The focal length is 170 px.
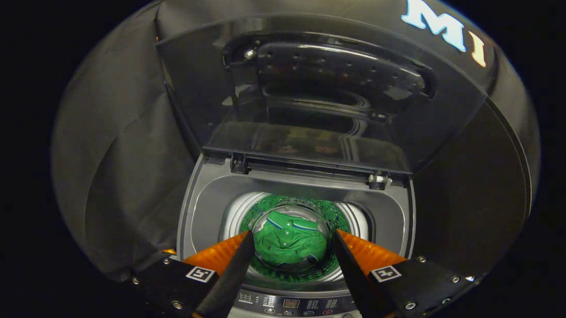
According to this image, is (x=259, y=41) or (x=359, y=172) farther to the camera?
(x=359, y=172)

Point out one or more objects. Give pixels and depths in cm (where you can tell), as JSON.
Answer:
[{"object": "grey top-loading washing machine", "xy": [200, 204], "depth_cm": 24.8}, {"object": "drum", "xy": [294, 207]}]

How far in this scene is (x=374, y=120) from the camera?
172 mm

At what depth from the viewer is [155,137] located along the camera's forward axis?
0.45 meters

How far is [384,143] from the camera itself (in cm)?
20.1

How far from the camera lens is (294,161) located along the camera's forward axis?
268 mm

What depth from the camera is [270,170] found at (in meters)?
0.28

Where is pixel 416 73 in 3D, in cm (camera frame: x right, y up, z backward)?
(12.3, 9.6, -10.1)

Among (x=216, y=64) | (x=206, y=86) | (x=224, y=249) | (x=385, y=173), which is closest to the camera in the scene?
(x=224, y=249)

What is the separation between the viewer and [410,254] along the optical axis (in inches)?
7.12

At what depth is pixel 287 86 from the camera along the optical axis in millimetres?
152

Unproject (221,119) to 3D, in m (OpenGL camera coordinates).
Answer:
(-0.083, 0.061, -0.211)

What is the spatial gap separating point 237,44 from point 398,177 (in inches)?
12.91

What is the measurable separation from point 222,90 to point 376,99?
164 mm

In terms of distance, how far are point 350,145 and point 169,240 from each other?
775 millimetres

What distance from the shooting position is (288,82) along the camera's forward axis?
148 millimetres

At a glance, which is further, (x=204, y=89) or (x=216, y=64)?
(x=204, y=89)

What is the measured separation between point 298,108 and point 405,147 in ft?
0.55
